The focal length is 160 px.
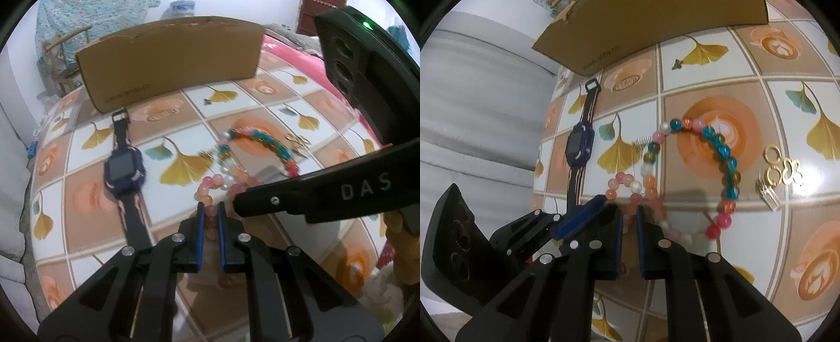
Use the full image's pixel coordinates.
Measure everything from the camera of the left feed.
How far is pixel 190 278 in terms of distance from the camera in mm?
101

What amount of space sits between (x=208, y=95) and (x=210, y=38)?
95mm

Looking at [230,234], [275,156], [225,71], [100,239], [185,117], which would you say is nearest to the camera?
[230,234]

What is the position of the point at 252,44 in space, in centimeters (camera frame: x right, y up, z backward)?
(7.2, 21.7, -21.6)

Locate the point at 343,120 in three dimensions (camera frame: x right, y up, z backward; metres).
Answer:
(0.252, 0.089, -0.221)

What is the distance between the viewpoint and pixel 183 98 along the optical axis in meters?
0.229

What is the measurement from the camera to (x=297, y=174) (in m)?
0.154

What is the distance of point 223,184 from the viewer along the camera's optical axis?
15.0cm

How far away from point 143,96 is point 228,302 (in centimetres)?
28.0

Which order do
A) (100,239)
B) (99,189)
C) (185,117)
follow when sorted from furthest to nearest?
1. (185,117)
2. (99,189)
3. (100,239)

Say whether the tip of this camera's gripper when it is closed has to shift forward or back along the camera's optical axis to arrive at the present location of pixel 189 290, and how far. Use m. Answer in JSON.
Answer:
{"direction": "back", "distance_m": 0.035}

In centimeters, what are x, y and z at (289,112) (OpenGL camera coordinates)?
(12.4, 8.8, -22.5)

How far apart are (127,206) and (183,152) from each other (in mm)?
80

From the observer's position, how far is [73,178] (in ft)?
0.463

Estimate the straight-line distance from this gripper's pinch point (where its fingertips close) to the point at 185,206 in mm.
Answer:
23

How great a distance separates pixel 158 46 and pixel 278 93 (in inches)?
8.57

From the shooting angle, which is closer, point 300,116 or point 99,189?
point 99,189

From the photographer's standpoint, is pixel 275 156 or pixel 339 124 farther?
pixel 339 124

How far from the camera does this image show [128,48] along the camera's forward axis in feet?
0.485

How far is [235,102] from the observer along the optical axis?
0.747ft

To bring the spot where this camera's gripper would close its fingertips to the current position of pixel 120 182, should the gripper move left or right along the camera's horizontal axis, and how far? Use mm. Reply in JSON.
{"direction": "left", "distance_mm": 82}

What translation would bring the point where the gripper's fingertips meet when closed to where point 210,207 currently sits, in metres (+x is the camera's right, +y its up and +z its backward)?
(0.000, 0.001, -0.003)

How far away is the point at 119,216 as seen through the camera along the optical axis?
4.94 inches

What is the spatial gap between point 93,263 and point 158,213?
0.083 m

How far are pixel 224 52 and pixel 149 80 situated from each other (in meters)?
0.129

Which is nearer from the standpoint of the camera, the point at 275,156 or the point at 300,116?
the point at 275,156

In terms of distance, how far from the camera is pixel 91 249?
10.3 cm
